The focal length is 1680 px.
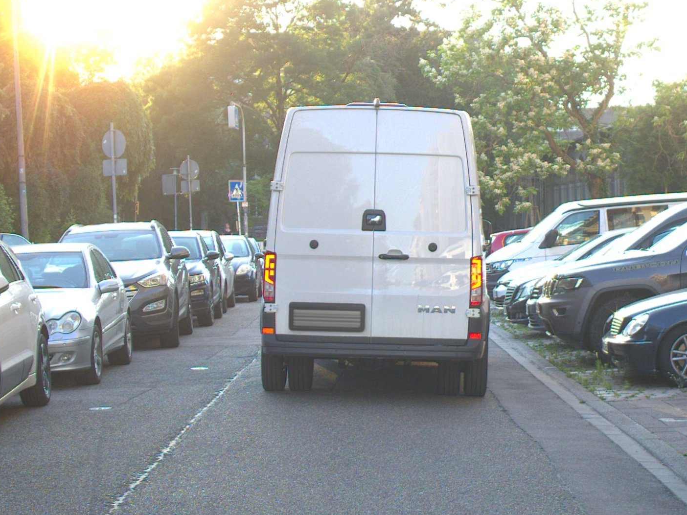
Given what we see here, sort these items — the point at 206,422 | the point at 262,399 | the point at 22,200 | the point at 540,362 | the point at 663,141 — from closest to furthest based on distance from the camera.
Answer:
the point at 206,422
the point at 262,399
the point at 540,362
the point at 22,200
the point at 663,141

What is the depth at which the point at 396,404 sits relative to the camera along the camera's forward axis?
1444 cm

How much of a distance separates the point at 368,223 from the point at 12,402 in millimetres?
3379

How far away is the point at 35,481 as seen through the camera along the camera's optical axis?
33.4 feet

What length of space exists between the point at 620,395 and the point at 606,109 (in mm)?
49780

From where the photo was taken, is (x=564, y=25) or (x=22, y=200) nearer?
(x=22, y=200)

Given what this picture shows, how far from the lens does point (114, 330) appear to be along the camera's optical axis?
17.0 metres

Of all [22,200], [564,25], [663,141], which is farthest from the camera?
[663,141]

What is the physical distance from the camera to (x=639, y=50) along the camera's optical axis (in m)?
59.3

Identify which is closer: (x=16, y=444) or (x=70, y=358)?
(x=16, y=444)

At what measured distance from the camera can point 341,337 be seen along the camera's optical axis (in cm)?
1404

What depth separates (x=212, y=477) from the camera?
1011cm

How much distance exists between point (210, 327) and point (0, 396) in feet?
48.3

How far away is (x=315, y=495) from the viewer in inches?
375

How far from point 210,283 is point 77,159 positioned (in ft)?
59.3

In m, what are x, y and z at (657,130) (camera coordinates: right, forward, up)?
(13.73, 72.91, 5.49)

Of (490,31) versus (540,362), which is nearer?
(540,362)

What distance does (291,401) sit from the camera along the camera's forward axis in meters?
14.6

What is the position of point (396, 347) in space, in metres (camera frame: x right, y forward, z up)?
(0.44, 13.98, -0.75)

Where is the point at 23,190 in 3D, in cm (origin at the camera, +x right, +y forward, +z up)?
(-812, 4270, 167)

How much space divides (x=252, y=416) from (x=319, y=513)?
4.55 meters

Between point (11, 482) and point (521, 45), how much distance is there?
5087 cm

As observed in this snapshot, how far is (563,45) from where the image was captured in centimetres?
5998
